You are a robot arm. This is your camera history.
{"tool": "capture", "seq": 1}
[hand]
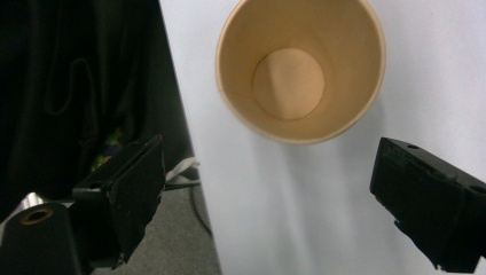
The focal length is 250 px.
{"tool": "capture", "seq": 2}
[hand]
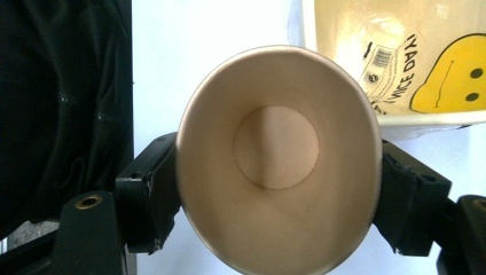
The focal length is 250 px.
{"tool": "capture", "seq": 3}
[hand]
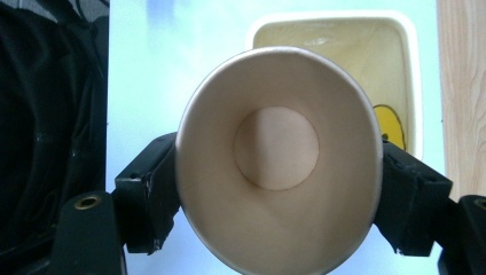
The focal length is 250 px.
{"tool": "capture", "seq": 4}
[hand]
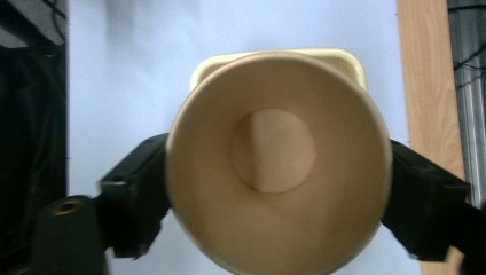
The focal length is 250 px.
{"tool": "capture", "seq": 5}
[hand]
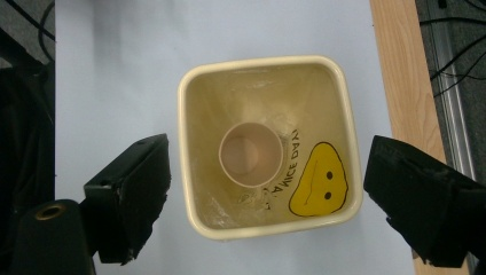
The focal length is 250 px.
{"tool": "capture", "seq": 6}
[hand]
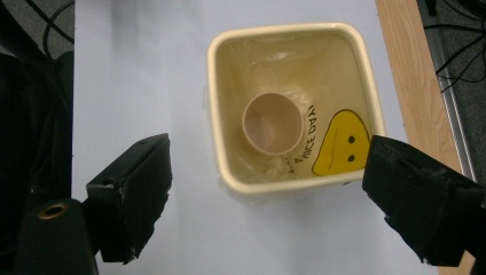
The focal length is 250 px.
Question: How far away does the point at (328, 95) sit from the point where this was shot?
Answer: Approximately 0.308 metres.

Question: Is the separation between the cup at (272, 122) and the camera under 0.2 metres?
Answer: Nope.

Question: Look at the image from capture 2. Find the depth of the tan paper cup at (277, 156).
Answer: The depth is 0.154 metres.

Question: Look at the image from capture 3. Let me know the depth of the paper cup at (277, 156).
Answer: Looks like 0.156 metres.

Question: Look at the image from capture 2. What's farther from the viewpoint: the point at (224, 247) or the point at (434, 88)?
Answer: The point at (434, 88), it's more distant.

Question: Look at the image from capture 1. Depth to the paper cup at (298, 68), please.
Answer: Close to 0.188 metres.

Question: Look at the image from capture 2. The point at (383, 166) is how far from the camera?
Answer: Somewhere near 0.078 metres.

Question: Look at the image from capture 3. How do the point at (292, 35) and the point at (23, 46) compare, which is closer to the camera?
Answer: The point at (292, 35) is closer.

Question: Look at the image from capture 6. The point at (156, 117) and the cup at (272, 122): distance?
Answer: Roughly 0.170 metres.

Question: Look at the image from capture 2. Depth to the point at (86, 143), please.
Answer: About 0.328 metres from the camera.

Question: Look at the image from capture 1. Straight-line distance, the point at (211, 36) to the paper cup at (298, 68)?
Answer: Close to 0.072 metres.

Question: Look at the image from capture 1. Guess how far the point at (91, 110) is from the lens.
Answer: Its depth is about 0.212 metres.

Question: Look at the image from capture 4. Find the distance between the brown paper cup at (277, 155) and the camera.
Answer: Roughly 0.155 metres from the viewpoint.

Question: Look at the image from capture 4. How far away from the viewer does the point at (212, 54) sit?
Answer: 0.372 metres or so.

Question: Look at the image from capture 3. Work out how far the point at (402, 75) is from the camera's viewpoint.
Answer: The camera is 0.238 metres from the point at (402, 75).

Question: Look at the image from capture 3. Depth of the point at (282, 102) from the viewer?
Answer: The depth is 0.136 metres.

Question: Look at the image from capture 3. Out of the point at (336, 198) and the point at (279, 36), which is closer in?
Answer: Going with the point at (336, 198).

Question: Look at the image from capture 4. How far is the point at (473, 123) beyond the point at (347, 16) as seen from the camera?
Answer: The point at (473, 123) is 0.655 metres farther back.

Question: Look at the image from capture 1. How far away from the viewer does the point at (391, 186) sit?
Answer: Roughly 0.075 metres from the viewpoint.

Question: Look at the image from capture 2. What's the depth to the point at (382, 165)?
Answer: Around 0.078 metres.

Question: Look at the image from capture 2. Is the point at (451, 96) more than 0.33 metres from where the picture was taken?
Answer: Nope.

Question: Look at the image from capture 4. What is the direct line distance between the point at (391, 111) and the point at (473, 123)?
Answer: They're about 0.992 metres apart.

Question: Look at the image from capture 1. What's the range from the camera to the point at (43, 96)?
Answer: The point at (43, 96) sits about 0.186 metres away.

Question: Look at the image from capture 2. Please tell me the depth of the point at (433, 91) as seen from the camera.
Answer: Close to 0.237 metres.

